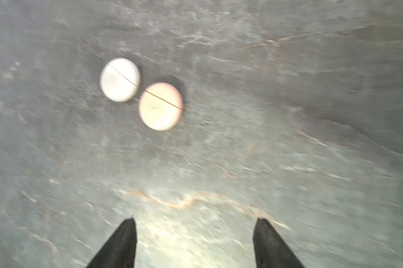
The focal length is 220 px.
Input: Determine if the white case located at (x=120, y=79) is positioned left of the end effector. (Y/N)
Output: Y
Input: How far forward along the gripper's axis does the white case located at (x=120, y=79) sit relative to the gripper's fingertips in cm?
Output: 18.5
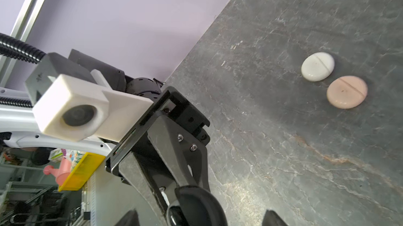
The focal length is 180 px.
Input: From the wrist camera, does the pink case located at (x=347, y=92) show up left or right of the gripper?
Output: right
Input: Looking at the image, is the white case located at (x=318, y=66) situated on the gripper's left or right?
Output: right
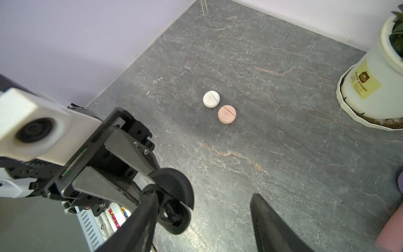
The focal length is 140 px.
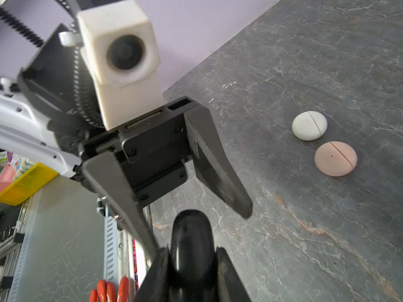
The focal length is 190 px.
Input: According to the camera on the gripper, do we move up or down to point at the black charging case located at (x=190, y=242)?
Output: up
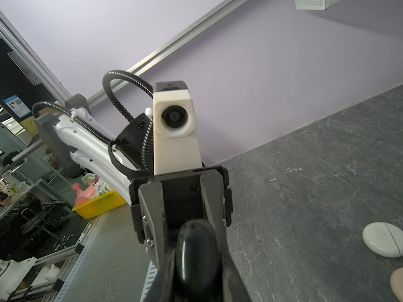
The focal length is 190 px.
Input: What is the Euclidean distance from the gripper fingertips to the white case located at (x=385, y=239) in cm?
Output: 34.0
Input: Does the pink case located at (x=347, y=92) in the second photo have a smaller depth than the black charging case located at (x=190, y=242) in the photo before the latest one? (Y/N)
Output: N
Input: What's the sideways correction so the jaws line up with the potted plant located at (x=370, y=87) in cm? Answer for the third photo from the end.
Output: right: 32.7
